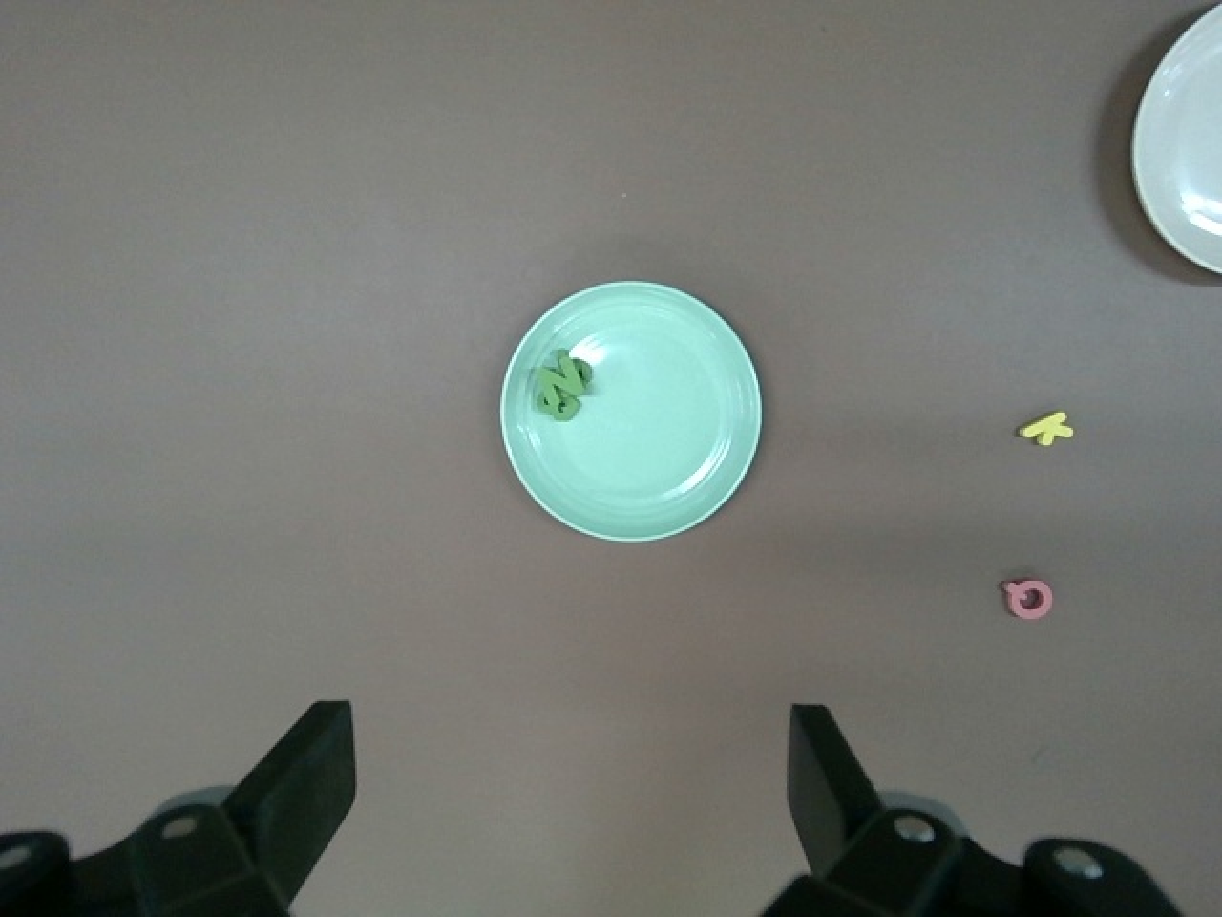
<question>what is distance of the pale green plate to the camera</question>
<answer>Estimated at 59.2 centimeters.</answer>
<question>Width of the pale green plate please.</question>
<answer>20.0 centimeters, roughly.</answer>
